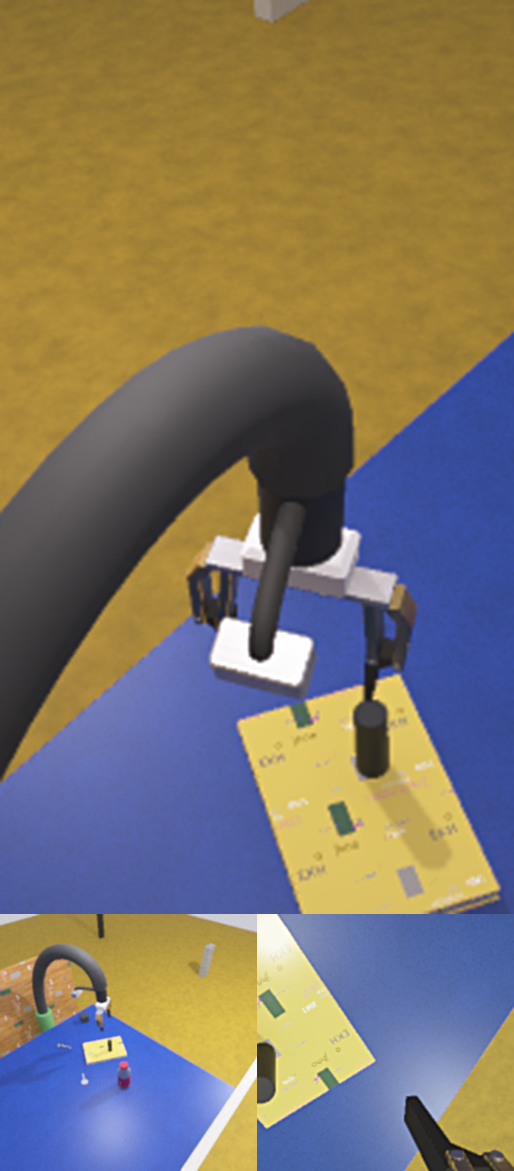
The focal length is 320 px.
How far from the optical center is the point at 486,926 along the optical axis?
1.035 ft

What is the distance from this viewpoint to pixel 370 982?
0.991 ft

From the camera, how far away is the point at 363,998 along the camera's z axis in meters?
0.306

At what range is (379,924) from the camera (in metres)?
0.283

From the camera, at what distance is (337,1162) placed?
37.7cm
